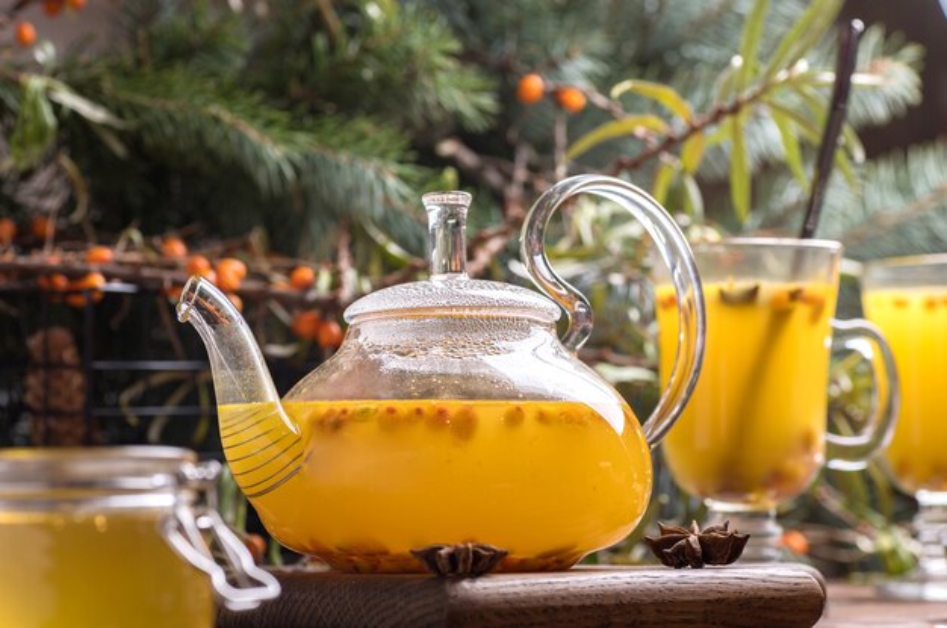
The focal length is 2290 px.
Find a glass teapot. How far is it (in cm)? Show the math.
Pixel: (450, 412)
Endpoints: (232, 462), (699, 353)
Size in the image = √((699 - 232)² + (462 - 353)²) = 480 px
Real size ≈ 16.1 cm
Distance = focal length · real size / size in the image = 2290 · 16.1 / 480 = 76.8 cm
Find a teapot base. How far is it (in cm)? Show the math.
Pixel: (421, 566)
Endpoints: (315, 557), (575, 563)
Size in the image = √((575 - 315)² + (563 - 557)²) = 260 px
Real size ≈ 8.7 cm
Distance = focal length · real size / size in the image = 2290 · 8.7 / 260 = 76.6 cm
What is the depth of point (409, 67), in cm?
118.5
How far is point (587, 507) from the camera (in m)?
0.763
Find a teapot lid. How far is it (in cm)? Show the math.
Pixel: (453, 277)
Endpoints: (353, 303), (558, 307)
Size in the image = √((558 - 353)² + (307 - 303)²) = 205 px
Real size ≈ 7.1 cm
Distance = focal length · real size / size in the image = 2290 · 7.1 / 205 = 79.3 cm
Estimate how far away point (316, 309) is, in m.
1.084
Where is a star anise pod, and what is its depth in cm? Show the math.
Pixel: (696, 545)
Endpoints: (648, 545), (745, 544)
Size in the image = √((745 - 648)² + (545 - 544)²) = 97 px
Real size ≈ 3.3 cm
Distance = focal length · real size / size in the image = 2290 · 3.3 / 97 = 77.9 cm
